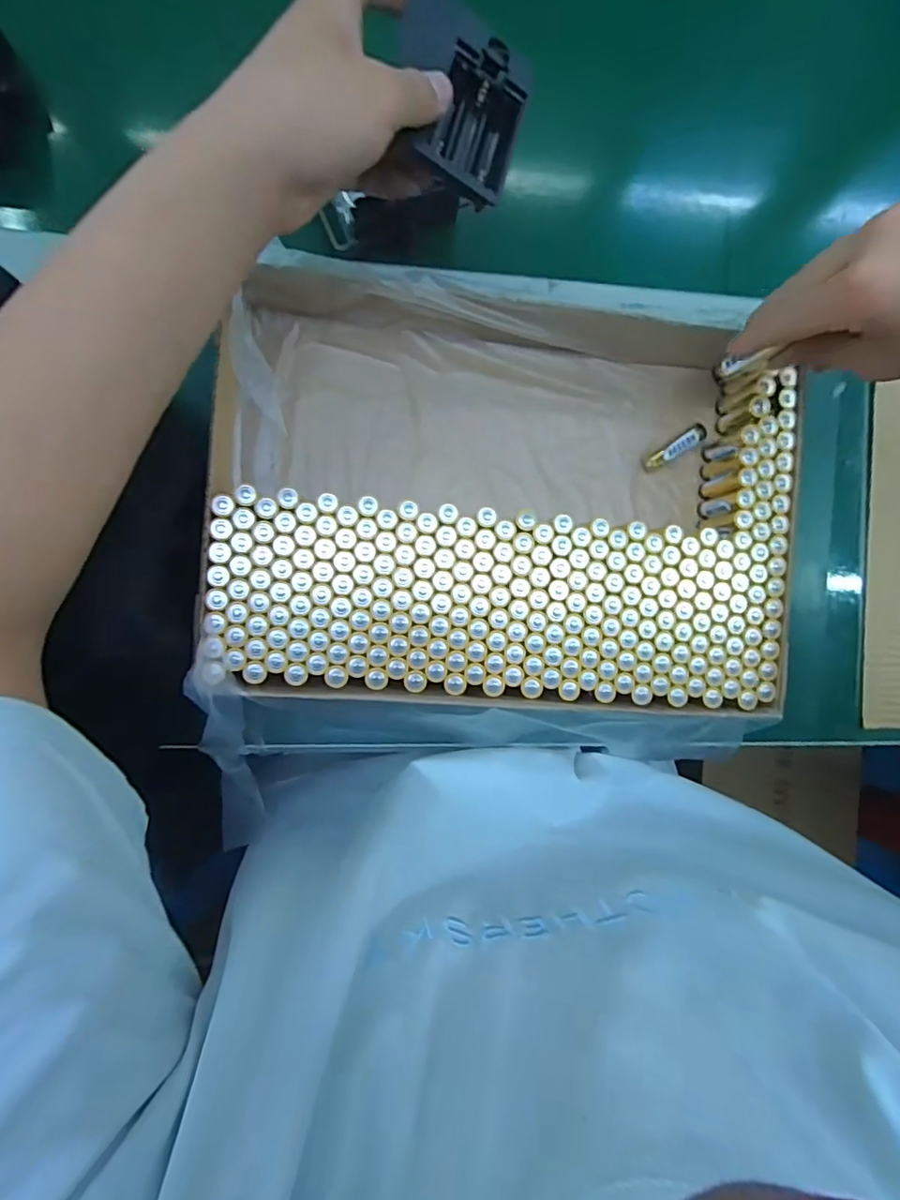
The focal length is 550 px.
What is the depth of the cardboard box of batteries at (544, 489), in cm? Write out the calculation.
Endpoints: (208, 489), (794, 489)
Real span ≈ 39.0 cm
Apparent span = 794 − 208 = 586 px
Distance from the camera = focal length × real span / apparent span = 550 × 39.0 / 586 = 36.6 cm
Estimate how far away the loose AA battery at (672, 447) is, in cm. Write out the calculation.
Endpoints: (644, 470), (706, 429)
Real span ≈ 5.4 cm
Apparent span = √((706 − 644)² + (470 − 429)²) = 74 px
Distance from the camera = focal length × real span / apparent span = 550 × 5.4 / 74 = 40.1 cm
